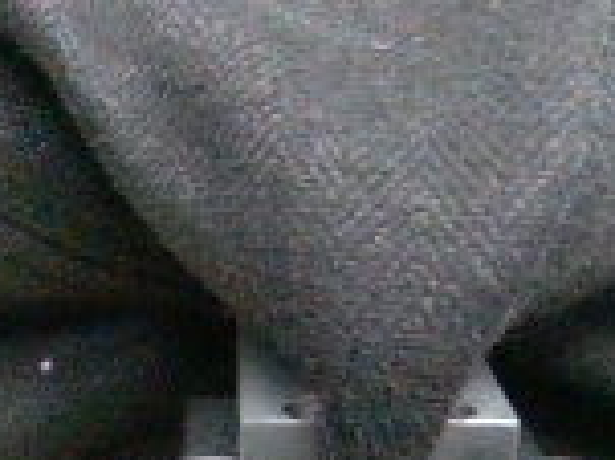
- How much extra distance from the camera does the spot at pixel (x=205, y=348) have compared with the spot at pixel (x=539, y=46) (centimeters)?
- 2.4 centimetres
- Between the spot at pixel (x=205, y=348) and the spot at pixel (x=502, y=54), how far is it (centimeters)?
- 5.0 centimetres
- Give the depth of the spot at pixel (x=144, y=181) relative to the camera. Answer in centimeters.
- 7.9 centimetres
- I'm checking: the spot at pixel (x=523, y=213) further than 3.6 centimetres from the camera? Answer yes or no.
- yes
- What depth would a depth sensor at the camera report for the spot at pixel (x=132, y=136) (centimeters)?
- 7.9 centimetres
